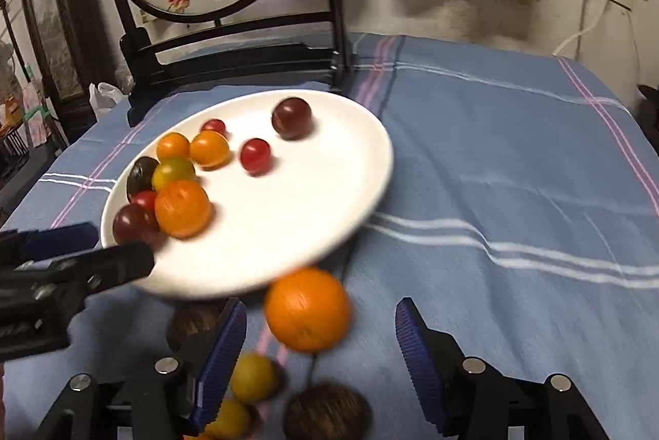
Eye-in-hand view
Moving the dark red fruit at (256,154) and the orange fruit at (307,309) only sideways so that one eclipses the other as seen from the camera, which gets eclipsed, the dark red fruit at (256,154) or the orange fruit at (307,309)?

the dark red fruit

At a constant speed, which of the dark red fruit at (256,154) or the orange fruit at (307,309) would the camera reach sooner if heading straight for it?

the orange fruit

